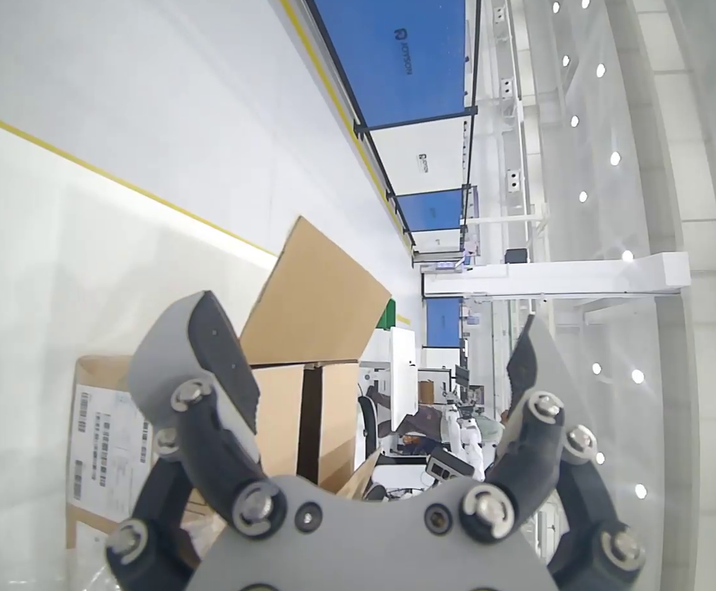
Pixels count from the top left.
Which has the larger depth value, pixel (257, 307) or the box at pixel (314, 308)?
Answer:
The box at pixel (314, 308).
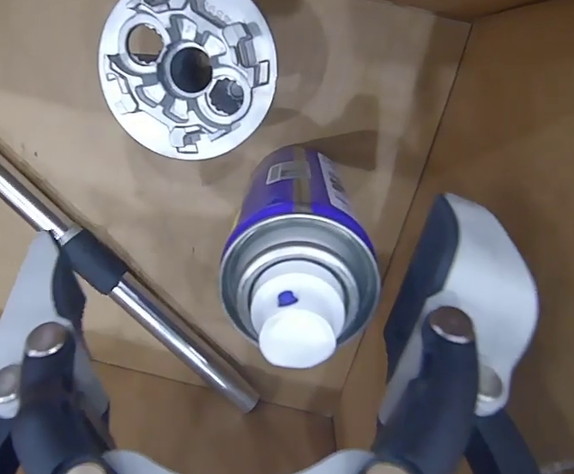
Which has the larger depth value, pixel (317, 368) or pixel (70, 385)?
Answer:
Pixel (317, 368).
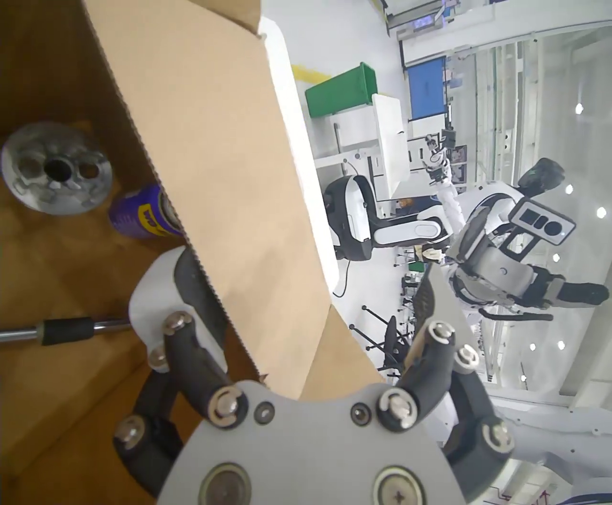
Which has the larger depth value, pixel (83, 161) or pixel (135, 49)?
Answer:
Pixel (83, 161).
